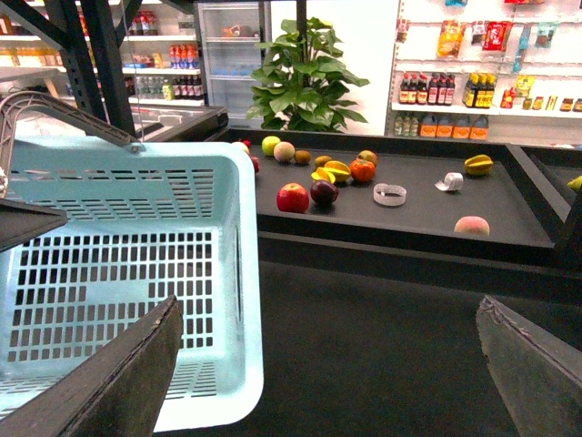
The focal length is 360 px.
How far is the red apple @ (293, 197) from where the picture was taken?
Its depth is about 40.8 inches.
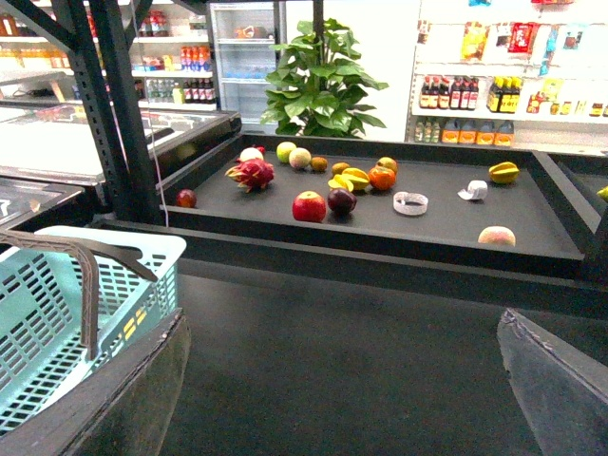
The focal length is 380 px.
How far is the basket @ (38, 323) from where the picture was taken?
Its depth is about 2.5 inches.
